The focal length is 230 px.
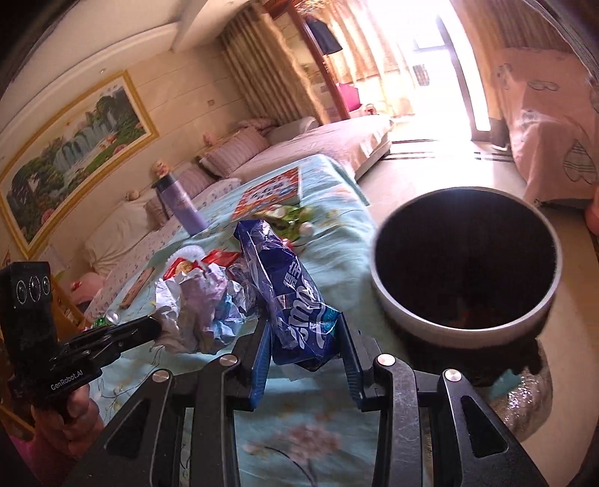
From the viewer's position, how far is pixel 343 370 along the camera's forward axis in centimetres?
15.4

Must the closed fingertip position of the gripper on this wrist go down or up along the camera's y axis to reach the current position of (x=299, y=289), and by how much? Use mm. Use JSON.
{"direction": "up", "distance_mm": 20}

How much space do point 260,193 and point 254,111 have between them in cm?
279.4

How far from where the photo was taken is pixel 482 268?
0.846ft

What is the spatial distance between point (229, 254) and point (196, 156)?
8.291 ft

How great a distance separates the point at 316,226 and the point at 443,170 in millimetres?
1447

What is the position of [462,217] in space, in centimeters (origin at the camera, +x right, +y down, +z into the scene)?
(20.5, -5.1, 24.5)

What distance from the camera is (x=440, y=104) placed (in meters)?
2.253

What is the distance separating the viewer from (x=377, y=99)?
2847 millimetres

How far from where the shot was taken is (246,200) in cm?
52.4

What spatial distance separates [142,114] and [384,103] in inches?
131.52

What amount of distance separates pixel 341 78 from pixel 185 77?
7.777 ft

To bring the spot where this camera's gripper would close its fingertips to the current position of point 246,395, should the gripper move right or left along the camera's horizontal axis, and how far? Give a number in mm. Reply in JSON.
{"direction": "left", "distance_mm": 20}

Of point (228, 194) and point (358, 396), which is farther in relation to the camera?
point (228, 194)

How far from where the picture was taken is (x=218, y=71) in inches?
84.58

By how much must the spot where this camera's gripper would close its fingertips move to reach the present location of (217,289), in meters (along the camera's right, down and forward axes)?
(-0.062, -0.013, 0.024)

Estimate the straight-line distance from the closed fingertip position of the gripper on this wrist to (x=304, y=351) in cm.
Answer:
3.1

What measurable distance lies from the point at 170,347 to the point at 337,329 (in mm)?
135

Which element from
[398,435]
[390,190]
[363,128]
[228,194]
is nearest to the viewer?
[398,435]

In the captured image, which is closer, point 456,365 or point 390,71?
point 456,365

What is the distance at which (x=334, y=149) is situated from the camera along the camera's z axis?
130.2 cm

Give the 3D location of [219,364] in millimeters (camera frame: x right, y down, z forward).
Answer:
(-31, 39, 73)

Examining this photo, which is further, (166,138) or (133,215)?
(166,138)

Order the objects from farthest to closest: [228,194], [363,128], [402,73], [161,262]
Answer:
[402,73] → [363,128] → [228,194] → [161,262]

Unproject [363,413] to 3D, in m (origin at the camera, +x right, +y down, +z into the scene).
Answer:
(0.040, 0.106, 0.126)

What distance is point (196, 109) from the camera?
7.055 ft

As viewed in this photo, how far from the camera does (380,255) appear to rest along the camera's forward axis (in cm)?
23.2
